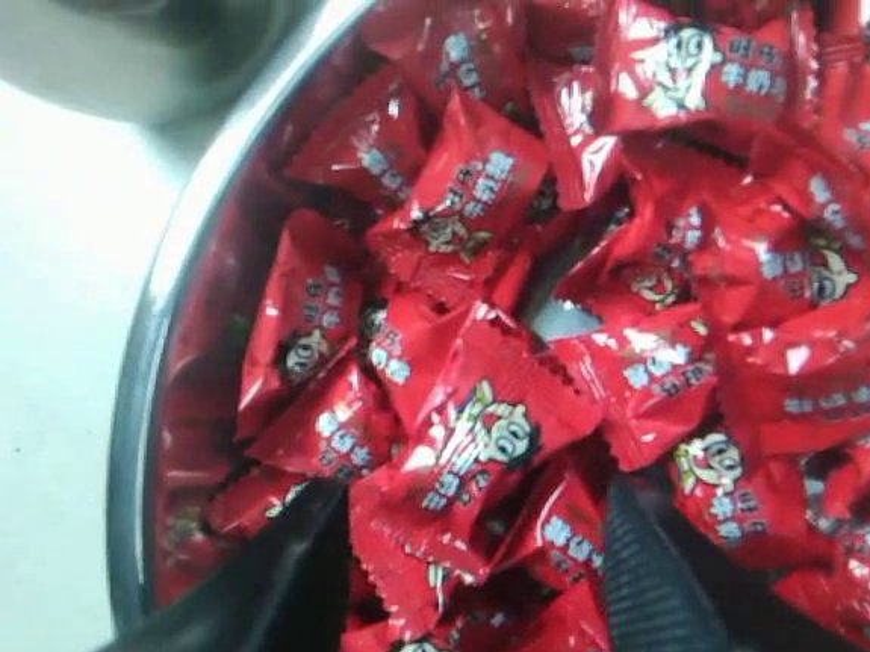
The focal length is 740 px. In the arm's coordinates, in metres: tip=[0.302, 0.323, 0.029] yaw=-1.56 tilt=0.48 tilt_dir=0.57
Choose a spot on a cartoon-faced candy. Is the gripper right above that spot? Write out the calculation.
Cartoon-faced candy: pixel (677, 64)
Spot straight below the gripper: (501, 511)
Offset right in the picture ≈ 0.030 m
Offset up in the picture ≈ 0.080 m
Picture right, in the arm's axes = (cos(yaw), sin(yaw)) = (cos(-1.56), sin(-1.56)) = (0.011, -1.000)
Picture up, in the arm's axes = (-sin(yaw), cos(yaw)) = (1.000, 0.011)
Move = offset right × picture right + offset up × picture up = 0.030 × (0.011, -1.000) + 0.080 × (1.000, 0.011) = (0.080, -0.029) m
Target = tip + move = (0.302, 0.323) + (0.080, -0.029) = (0.382, 0.294) m
Length of the move = √(0.080² + (-0.029)²) = 0.085 m
Lined up (within 0.02 m)? 0.085 ≥ 0.02, so no
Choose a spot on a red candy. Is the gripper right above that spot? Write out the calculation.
Red candy: pixel (313, 291)
Spot straight below the gripper: (501, 511)
Offset right in the picture ≈ -0.041 m
Offset up in the picture ≈ 0.040 m
Picture right, in the arm's axes = (cos(yaw), sin(yaw)) = (cos(-1.56), sin(-1.56)) = (0.011, -1.000)
Picture up, in the arm's axes = (-sin(yaw), cos(yaw)) = (1.000, 0.011)
Move = offset right × picture right + offset up × picture up = -0.041 × (0.011, -1.000) + 0.040 × (1.000, 0.011) = (0.040, 0.041) m
Target = tip + move = (0.302, 0.323) + (0.040, 0.041) = (0.342, 0.364) m
Length of the move = √(0.040² + 0.041²) = 0.057 m
Lined up (within 0.02 m)? 0.057 ≥ 0.02, so no
